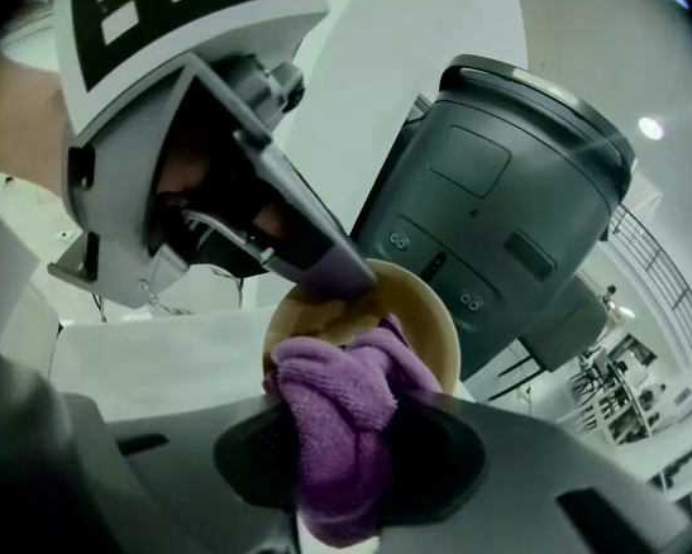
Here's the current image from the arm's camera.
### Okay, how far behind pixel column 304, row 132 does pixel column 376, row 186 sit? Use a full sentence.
The camera's distance to pixel column 376, row 186 is greater than its distance to pixel column 304, row 132 by 23.0 centimeters.

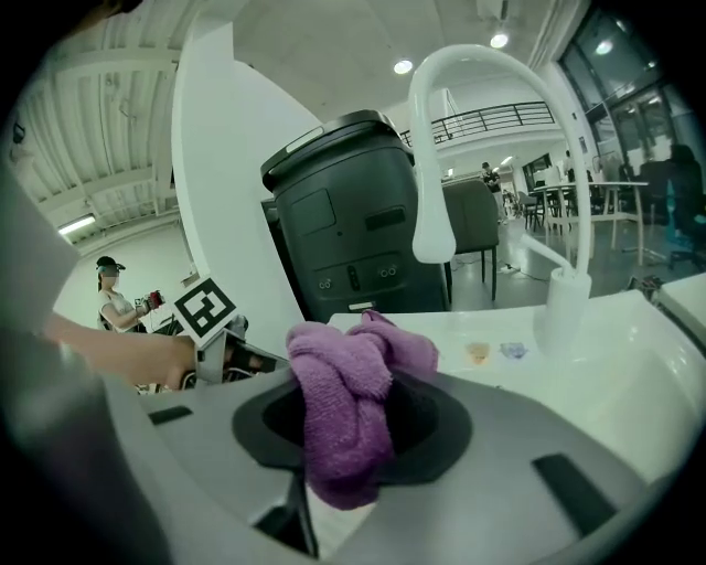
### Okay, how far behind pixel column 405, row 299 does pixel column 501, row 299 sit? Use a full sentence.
The camera's distance to pixel column 501, row 299 is greater than its distance to pixel column 405, row 299 by 44.2 centimeters.

